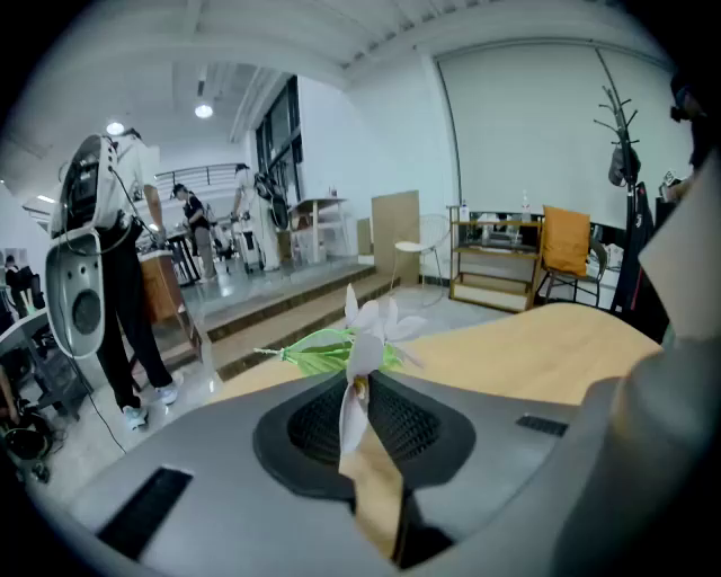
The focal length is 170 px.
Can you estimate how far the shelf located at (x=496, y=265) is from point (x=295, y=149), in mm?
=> 4243
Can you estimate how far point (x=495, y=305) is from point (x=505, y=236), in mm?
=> 745
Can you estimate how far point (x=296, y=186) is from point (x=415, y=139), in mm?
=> 2927
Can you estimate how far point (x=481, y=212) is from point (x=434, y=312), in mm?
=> 1108
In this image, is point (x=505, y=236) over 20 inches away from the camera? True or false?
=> True
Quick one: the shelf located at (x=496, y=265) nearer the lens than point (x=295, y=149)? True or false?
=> True
